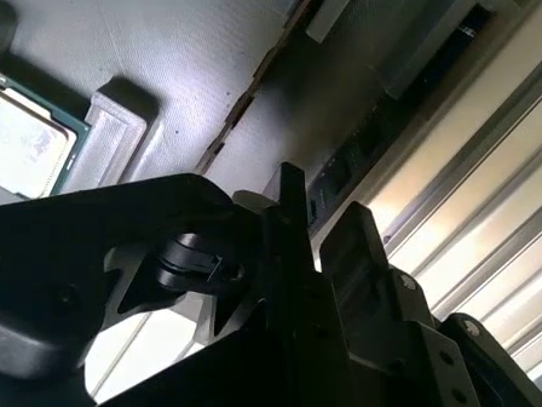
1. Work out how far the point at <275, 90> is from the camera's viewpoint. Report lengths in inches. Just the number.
5.9
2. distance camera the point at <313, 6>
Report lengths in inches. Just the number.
4.8
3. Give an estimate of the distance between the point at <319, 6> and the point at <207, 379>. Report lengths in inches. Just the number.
3.7
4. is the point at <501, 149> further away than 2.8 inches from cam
Yes.
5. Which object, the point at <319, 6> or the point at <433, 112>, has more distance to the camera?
point at <433, 112>
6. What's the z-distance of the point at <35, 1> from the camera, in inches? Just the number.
5.7
